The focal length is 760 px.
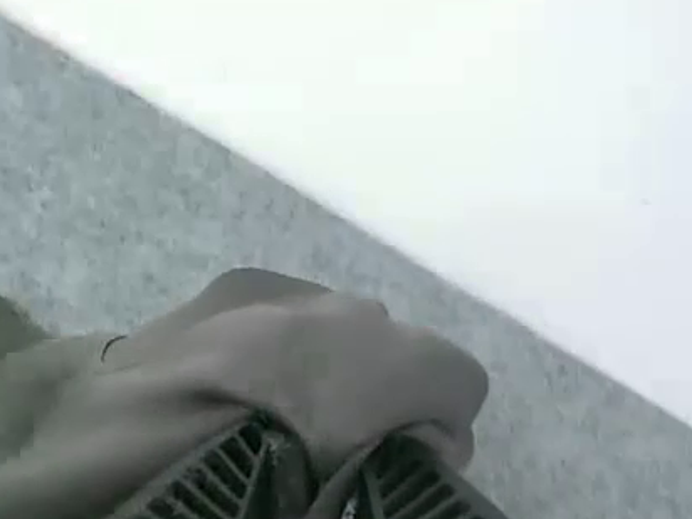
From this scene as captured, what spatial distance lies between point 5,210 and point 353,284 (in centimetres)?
20.0

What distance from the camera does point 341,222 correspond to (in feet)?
1.631

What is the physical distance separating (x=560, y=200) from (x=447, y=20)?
121 mm

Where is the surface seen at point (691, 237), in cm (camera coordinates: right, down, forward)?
(19.1, -1.2, 41.5)

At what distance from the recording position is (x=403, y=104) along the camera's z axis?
0.431 metres

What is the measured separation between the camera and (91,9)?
47.2cm

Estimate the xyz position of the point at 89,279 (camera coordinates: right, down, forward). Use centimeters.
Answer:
(-13.8, 1.1, 41.4)

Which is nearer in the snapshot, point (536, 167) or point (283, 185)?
point (536, 167)

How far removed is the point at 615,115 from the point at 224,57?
0.744 ft

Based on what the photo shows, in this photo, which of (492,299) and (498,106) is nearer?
(498,106)

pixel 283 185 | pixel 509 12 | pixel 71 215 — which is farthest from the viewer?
pixel 283 185

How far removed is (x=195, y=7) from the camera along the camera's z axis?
0.442 metres

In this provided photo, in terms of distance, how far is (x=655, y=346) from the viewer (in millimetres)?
479

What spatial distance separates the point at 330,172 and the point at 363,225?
0.137 ft

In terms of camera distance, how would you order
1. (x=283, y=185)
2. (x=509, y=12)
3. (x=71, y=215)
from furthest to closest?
1. (x=283, y=185)
2. (x=71, y=215)
3. (x=509, y=12)

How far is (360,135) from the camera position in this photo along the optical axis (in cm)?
45.9

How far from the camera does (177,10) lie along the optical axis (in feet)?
1.474

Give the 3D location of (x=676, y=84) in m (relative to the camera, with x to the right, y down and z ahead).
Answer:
(0.158, -0.083, 0.362)

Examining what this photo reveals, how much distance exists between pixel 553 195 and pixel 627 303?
0.090m

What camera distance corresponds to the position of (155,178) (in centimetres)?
46.4

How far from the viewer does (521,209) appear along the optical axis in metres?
0.448

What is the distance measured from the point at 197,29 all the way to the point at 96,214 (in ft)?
0.401

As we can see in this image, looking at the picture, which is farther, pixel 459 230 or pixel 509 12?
pixel 459 230
